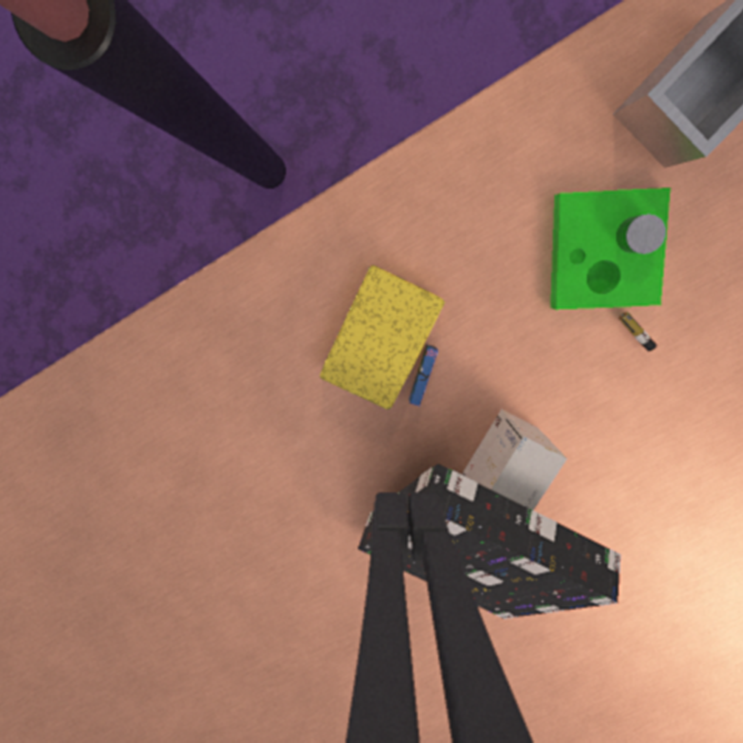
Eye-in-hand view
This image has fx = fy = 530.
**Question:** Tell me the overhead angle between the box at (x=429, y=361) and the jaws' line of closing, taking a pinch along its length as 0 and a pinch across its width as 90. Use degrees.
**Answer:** 74

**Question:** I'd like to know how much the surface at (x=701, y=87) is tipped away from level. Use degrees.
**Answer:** 0

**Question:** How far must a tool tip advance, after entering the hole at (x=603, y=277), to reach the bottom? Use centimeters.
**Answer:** 1.4

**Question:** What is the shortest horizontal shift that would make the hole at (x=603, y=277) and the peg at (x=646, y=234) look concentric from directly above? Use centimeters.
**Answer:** 4.4

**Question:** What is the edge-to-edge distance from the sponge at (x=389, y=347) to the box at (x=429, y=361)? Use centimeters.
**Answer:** 0.8

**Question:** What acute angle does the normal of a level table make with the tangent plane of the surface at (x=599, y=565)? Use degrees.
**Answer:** 44

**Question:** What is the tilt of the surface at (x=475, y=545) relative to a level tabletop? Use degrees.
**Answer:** 44

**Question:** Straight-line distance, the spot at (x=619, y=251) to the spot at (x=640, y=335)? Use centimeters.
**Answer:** 8.2

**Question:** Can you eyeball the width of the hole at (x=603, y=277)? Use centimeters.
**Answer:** 3.1

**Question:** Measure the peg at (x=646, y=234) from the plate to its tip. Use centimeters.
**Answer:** 2.1

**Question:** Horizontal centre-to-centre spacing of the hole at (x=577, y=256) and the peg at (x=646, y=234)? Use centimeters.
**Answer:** 5.2

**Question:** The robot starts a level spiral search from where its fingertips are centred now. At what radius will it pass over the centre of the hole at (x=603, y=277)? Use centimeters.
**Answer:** 20.7

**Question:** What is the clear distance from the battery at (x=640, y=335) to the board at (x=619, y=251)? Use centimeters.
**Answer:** 0.6

